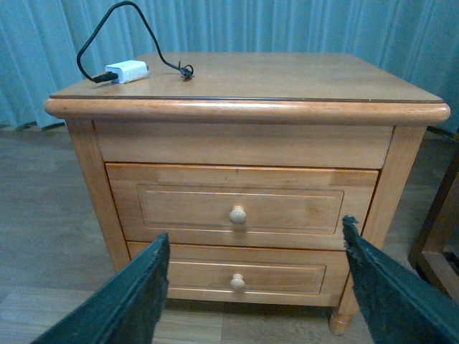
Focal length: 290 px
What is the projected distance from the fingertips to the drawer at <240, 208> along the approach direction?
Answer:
26.0 centimeters
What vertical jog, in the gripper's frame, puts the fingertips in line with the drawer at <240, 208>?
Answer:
down by 18.0 centimeters
